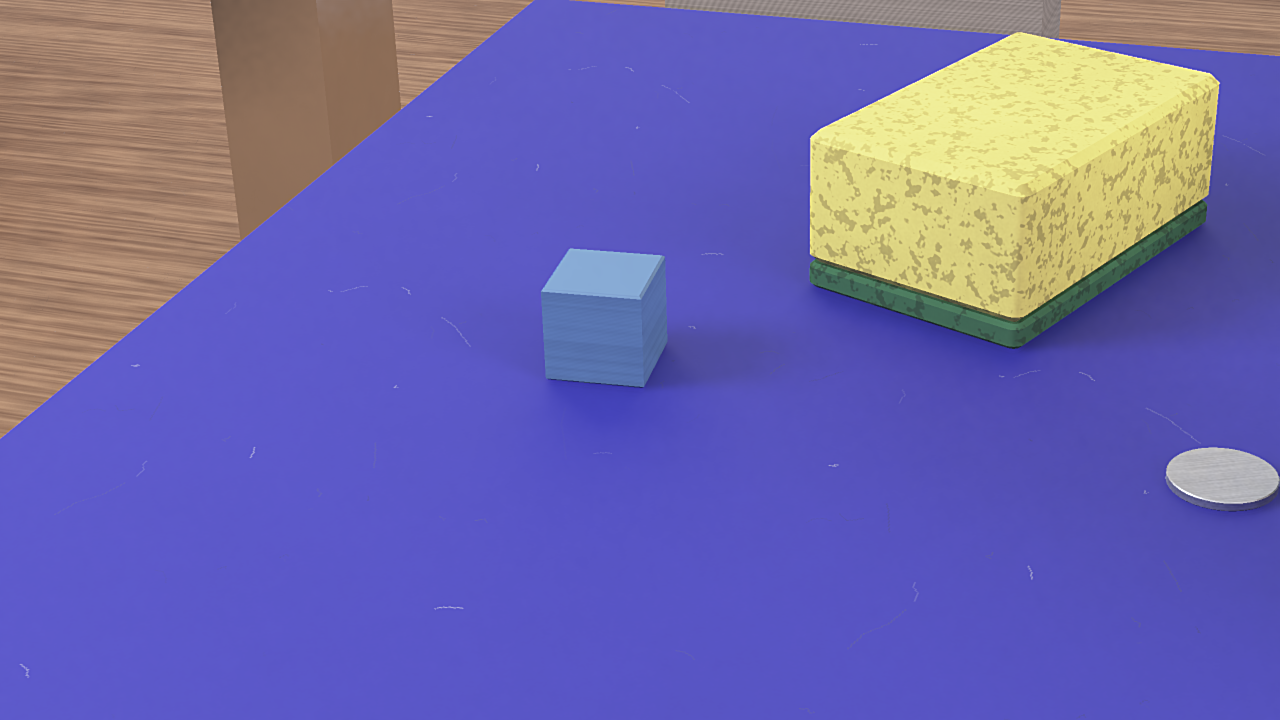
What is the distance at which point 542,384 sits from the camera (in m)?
0.456

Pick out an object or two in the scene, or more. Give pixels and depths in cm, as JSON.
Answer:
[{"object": "coin", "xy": [1222, 479], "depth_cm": 40.9}, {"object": "cube", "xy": [604, 317], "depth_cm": 44.7}]

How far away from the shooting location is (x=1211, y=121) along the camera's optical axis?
1.656 ft

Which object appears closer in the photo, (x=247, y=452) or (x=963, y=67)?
(x=247, y=452)

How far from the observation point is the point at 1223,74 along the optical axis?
0.612 metres

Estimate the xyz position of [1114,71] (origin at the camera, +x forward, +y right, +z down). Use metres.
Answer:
(0.506, 0.112, -0.068)

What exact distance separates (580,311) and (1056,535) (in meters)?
0.111

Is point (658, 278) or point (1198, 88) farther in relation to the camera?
point (1198, 88)

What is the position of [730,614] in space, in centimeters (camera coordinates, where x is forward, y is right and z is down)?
(37.7, 1.6, 4.5)

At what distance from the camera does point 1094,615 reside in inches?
14.71

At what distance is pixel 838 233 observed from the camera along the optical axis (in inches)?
19.02

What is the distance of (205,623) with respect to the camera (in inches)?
14.95

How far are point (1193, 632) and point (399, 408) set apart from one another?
170 millimetres

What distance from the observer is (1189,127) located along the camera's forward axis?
19.55 inches

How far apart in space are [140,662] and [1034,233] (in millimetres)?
204

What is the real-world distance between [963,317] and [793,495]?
7.8 cm

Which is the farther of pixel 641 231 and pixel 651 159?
pixel 651 159

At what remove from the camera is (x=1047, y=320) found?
46.9 cm
